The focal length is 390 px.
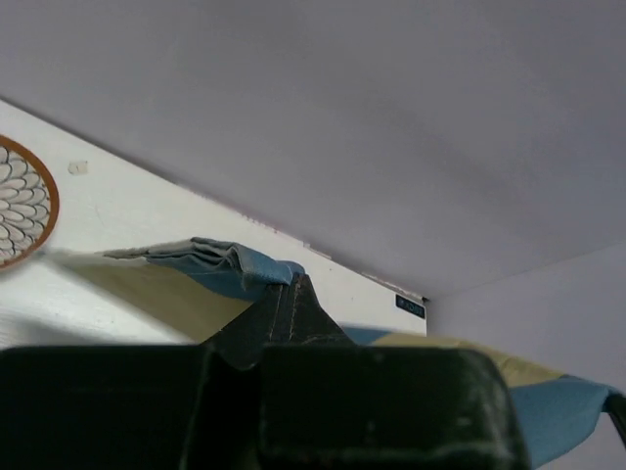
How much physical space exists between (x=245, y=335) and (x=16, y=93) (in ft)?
2.174

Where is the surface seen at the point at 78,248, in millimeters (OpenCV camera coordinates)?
(-328, 14, 550)

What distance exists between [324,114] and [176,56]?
0.203 m

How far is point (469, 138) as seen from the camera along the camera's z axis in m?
0.543

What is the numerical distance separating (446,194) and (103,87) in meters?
0.552

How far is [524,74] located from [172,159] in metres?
0.522

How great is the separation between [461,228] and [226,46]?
0.524 meters

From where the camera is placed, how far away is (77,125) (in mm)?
595

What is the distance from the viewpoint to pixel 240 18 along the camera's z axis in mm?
428

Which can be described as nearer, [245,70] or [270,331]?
[270,331]

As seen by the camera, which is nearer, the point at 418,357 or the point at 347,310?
the point at 418,357

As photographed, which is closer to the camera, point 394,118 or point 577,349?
point 394,118

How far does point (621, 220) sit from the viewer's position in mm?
668

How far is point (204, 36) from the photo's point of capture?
1.479ft

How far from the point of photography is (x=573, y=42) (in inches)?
16.39

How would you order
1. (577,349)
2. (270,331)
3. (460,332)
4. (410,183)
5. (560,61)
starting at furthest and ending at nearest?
(460,332), (577,349), (410,183), (560,61), (270,331)

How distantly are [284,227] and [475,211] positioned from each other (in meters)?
0.364

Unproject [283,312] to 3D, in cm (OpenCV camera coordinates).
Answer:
(-0.6, 1.9, 10.1)

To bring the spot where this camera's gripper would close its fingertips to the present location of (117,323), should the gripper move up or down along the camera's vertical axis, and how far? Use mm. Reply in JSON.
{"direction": "down", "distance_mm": 104}

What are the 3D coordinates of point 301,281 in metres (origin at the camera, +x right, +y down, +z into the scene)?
(-0.001, 0.015, 0.131)

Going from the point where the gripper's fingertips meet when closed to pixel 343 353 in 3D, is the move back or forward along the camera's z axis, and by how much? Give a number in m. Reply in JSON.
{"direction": "back", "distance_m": 0.115}

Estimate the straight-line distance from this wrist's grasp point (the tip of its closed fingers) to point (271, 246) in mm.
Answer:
620

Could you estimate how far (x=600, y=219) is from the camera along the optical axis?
0.671 metres

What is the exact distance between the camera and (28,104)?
567mm

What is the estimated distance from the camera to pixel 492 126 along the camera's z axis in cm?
52.2

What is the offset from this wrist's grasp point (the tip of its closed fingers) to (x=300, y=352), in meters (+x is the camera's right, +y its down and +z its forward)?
(0.005, -0.006, -0.115)

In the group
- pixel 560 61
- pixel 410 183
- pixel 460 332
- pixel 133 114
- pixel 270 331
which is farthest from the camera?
pixel 460 332
